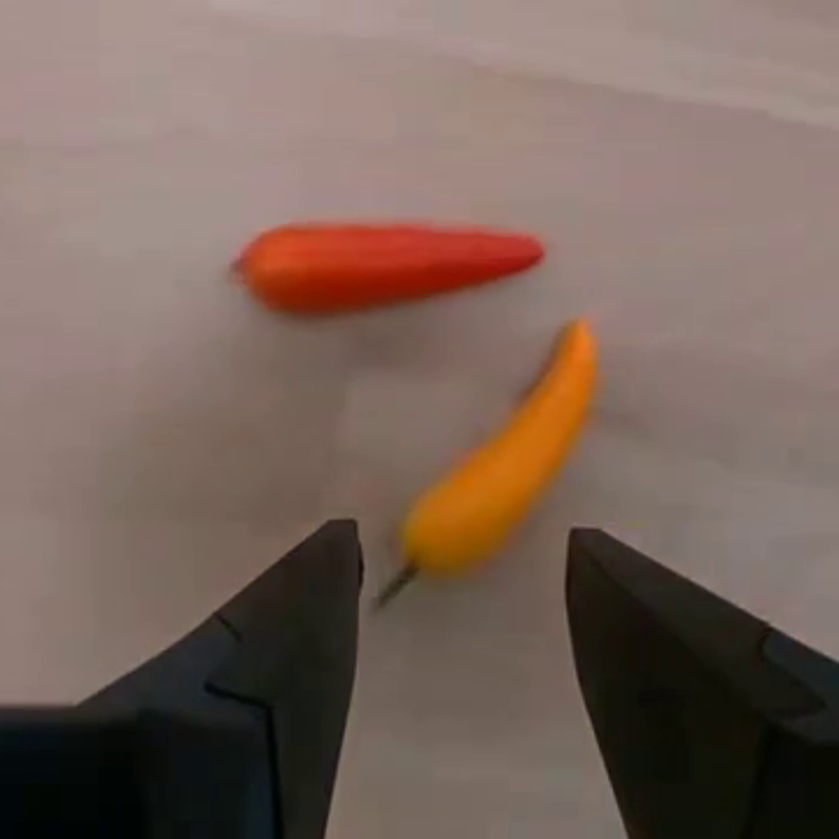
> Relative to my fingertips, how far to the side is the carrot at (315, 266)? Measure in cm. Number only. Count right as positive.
-2.5
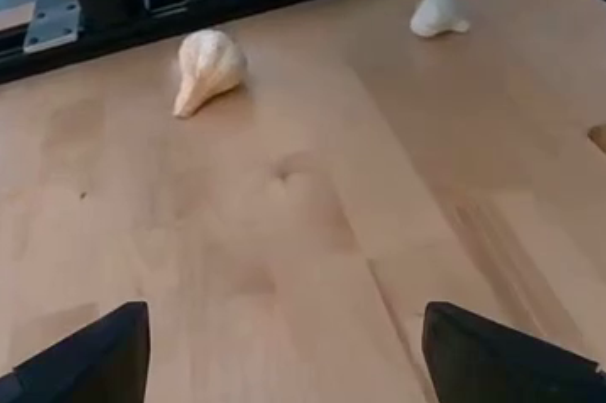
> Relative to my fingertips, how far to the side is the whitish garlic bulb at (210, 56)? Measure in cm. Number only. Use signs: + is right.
-3.1
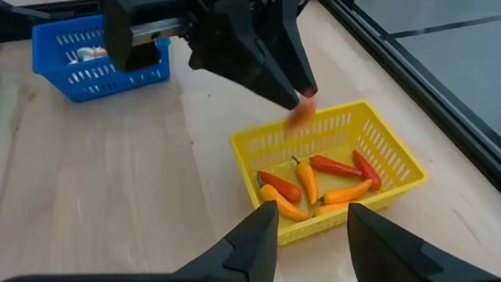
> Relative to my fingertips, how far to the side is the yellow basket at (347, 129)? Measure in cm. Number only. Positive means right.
5.6
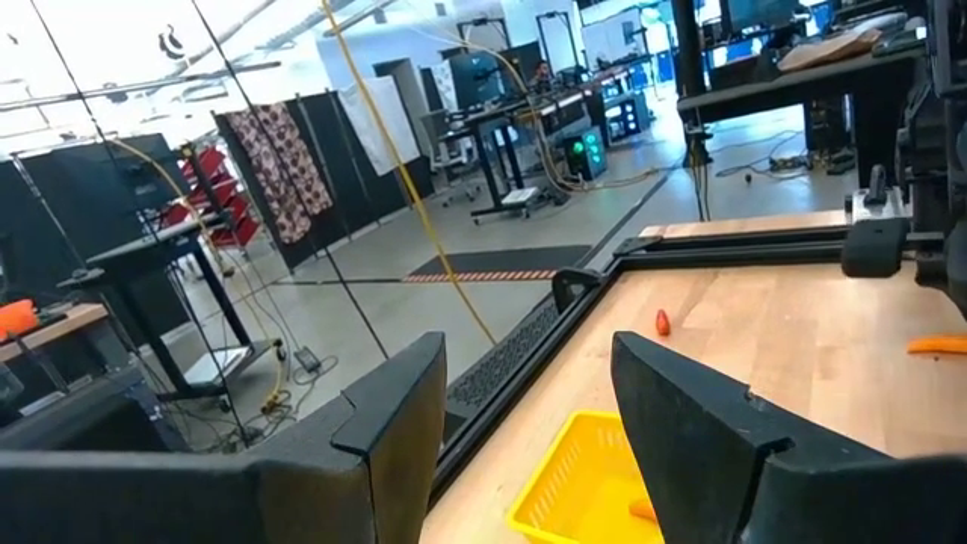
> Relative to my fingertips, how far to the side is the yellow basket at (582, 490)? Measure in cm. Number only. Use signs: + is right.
5.8
